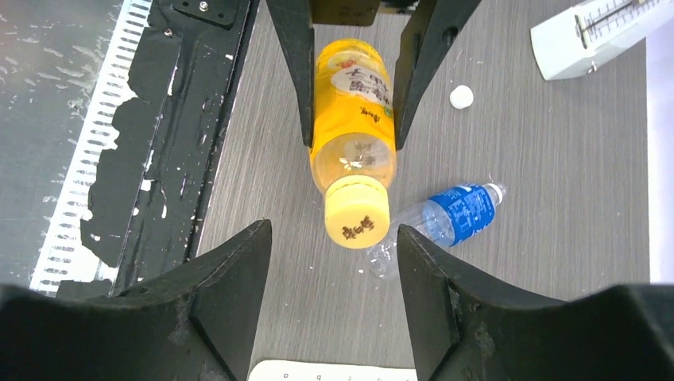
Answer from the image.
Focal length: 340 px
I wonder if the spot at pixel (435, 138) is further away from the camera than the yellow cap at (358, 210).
Yes
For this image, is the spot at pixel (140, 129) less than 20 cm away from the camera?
No
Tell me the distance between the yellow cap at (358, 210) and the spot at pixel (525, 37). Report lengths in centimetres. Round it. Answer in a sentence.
Measured point to point, the yellow cap at (358, 210) and the spot at pixel (525, 37) are 58 cm apart.
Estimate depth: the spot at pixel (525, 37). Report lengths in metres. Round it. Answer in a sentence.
The camera is separated from the spot at pixel (525, 37) by 0.57 m.
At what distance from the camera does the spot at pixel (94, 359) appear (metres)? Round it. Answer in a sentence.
From the viewpoint of this photo, the spot at pixel (94, 359) is 0.05 m away.
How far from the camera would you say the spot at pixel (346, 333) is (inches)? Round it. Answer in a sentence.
The distance between the lens and the spot at pixel (346, 333) is 16 in.
